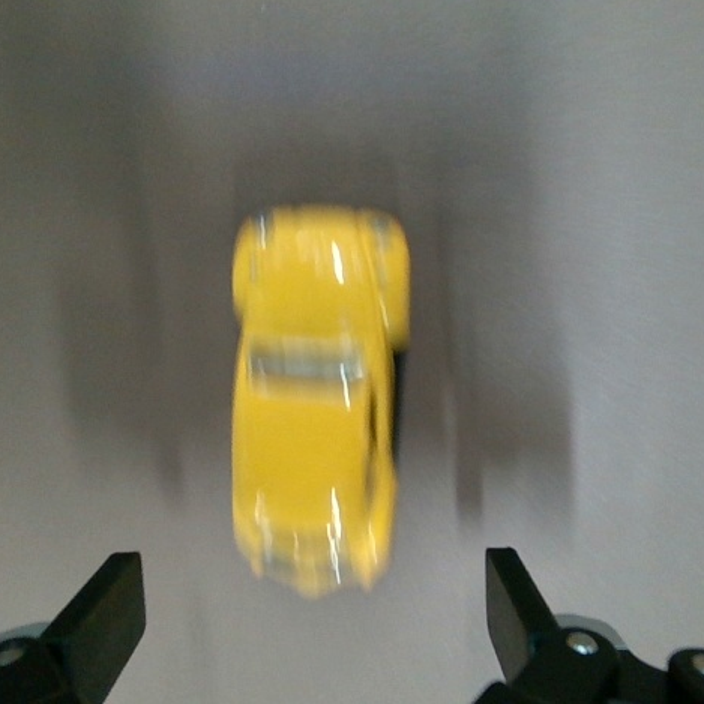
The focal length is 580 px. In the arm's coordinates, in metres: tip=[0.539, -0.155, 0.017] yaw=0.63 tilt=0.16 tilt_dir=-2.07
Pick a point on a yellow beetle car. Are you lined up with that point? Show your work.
Yellow beetle car: at (317, 397)
Spot straight below the gripper: (316, 557)
Offset right in the image ≈ 0.006 m
Offset up in the image ≈ 0.052 m
Image right, in the arm's axes = (cos(yaw), sin(yaw)) = (cos(0.63), sin(0.63)) = (0.808, 0.589)
Image up, in the arm's axes = (-sin(yaw), cos(yaw)) = (-0.589, 0.808)
Move = offset right * image right + offset up * image up = 0.006 * (0.808, 0.589) + 0.052 * (-0.589, 0.808) = (-0.026, 0.046) m
New position = tip + move = (0.539, -0.155) + (-0.026, 0.046) = (0.513, -0.109) m
Length of the move = sqrt((-0.026)^2 + 0.046^2) = 0.053 m
Lined up (within 0.02 m)? 0.053 >= 0.02, so no
